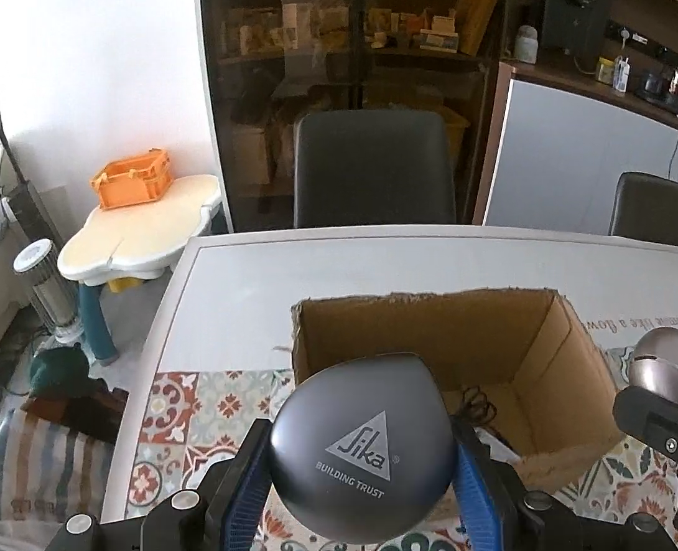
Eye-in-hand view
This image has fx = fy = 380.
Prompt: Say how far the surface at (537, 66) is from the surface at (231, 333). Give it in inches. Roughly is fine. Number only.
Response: 47

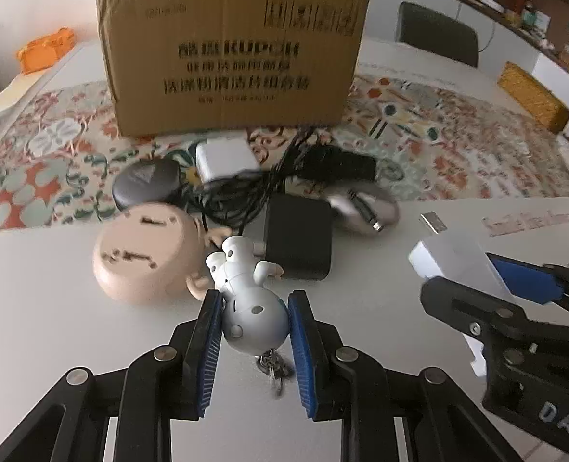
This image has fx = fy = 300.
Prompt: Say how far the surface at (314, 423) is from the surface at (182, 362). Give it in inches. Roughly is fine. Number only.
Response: 4

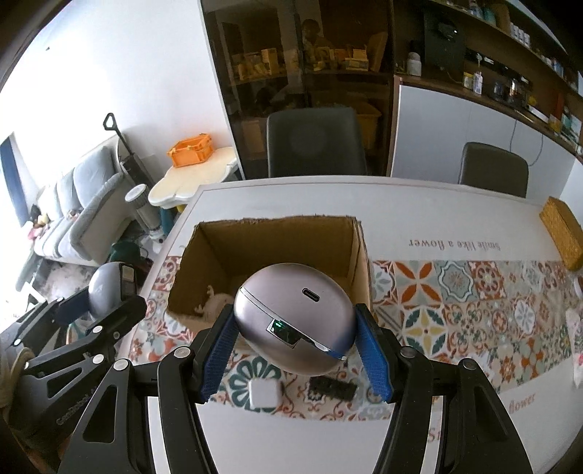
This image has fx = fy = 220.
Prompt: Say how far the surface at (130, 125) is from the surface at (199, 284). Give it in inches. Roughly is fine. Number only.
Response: 77

